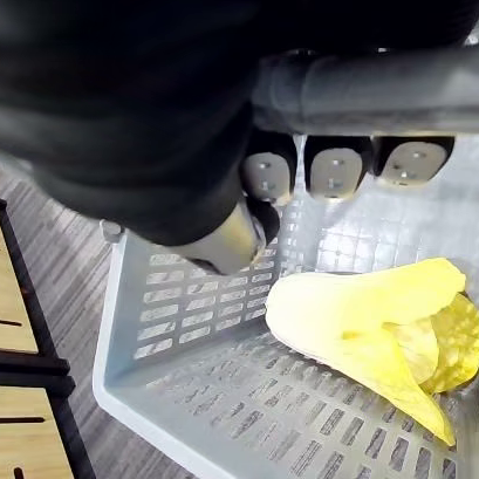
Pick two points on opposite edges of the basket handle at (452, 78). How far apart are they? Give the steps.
Physical size ≈ 1.3 cm
Opposite edges: (452, 49), (453, 133)
Apparent size = √((453 − 452)² + (133 − 49)²) = 84 px
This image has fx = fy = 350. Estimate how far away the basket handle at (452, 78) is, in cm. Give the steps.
Depth = focal length × physical size ÷ apparent size = 350 × 1.3 ÷ 84 = 5.4 cm
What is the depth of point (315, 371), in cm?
29.6
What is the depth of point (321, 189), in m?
0.10
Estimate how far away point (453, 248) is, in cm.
30.7
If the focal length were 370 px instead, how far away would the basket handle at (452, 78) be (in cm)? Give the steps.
Depth = focal length × physical size ÷ apparent size = 370 × 1.3 ÷ 84 = 5.7 cm
